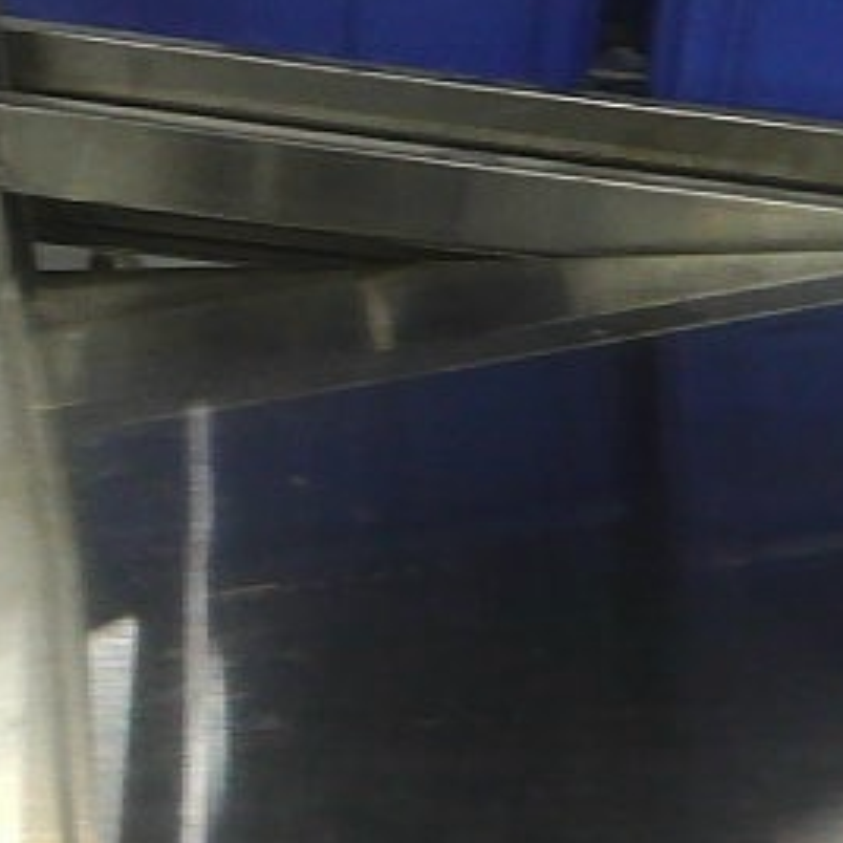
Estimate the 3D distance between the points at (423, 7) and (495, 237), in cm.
19.4
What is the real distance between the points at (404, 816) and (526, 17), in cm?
62.2
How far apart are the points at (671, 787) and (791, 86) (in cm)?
52.4
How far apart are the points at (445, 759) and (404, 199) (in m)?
0.424
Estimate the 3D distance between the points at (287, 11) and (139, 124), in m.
0.166
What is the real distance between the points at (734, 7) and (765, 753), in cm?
51.9
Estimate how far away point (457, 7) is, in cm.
83.5
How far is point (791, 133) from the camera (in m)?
0.745
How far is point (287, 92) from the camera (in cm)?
73.0
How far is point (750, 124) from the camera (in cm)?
74.8
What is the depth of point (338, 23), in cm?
84.0
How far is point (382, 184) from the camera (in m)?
0.707
